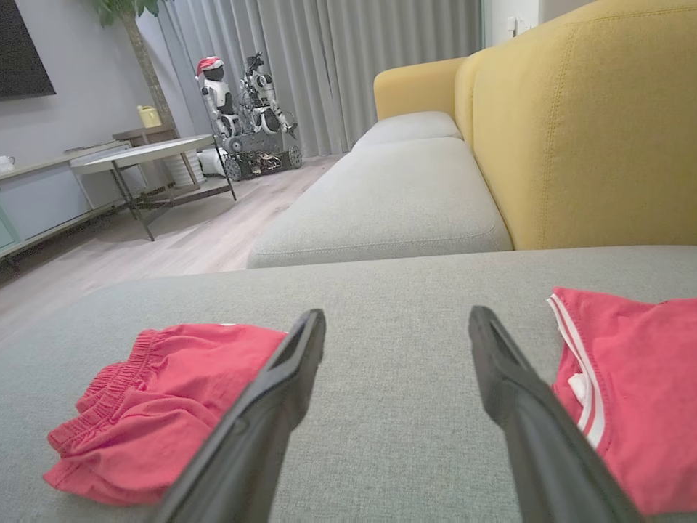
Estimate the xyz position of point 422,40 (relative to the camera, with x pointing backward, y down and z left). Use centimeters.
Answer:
(-332.9, -200.8, -67.5)

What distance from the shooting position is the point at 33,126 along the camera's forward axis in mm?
2465

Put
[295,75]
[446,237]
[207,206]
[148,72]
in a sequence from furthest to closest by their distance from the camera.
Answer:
[295,75] → [148,72] → [207,206] → [446,237]

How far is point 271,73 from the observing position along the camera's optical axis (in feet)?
12.223

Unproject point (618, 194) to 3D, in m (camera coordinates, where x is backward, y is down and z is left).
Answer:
(-0.508, -0.105, -0.412)

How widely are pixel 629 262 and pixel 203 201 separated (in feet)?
9.609

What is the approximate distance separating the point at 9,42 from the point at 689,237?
3.390 metres

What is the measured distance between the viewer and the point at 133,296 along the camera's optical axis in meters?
0.600

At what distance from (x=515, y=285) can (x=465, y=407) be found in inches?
7.43

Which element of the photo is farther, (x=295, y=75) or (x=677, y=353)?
(x=295, y=75)

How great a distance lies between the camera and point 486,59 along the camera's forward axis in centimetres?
116.4

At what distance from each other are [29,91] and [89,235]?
92.3cm

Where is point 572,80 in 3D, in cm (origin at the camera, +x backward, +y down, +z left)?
(-48.1, -25.4, -31.2)

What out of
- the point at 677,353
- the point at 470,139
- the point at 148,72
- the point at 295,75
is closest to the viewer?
the point at 677,353

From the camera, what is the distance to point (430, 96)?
2678mm

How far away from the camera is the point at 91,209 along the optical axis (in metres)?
2.496

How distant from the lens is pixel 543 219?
576 mm

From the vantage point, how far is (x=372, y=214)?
2.548 feet

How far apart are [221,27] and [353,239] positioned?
12.602 ft

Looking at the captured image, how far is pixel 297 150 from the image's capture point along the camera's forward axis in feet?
11.736

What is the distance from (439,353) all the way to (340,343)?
10.1cm

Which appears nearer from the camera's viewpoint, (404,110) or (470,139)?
(470,139)

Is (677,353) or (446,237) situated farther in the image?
(446,237)
